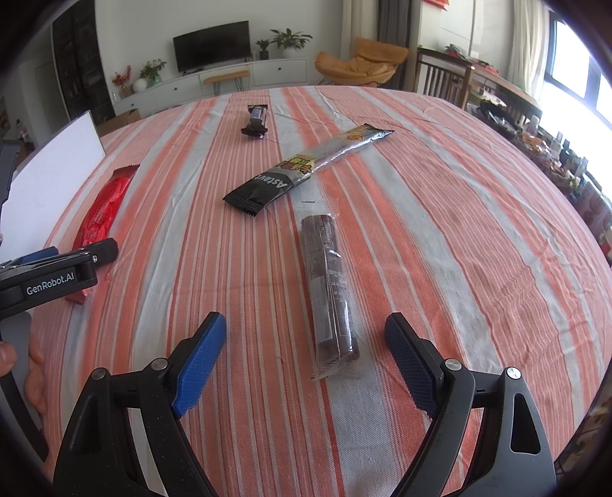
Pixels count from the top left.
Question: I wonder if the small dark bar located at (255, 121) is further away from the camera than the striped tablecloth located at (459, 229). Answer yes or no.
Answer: Yes.

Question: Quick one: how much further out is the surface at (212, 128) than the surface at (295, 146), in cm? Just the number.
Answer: 5.1

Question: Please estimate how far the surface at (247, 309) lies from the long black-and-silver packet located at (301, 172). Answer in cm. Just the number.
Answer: 11.5

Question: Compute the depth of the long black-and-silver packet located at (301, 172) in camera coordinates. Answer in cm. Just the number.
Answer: 18.1

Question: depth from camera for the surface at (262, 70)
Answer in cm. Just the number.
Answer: 197.0

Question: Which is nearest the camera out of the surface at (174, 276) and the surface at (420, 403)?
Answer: surface at (420, 403)

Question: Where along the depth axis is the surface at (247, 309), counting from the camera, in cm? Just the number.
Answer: 12.5

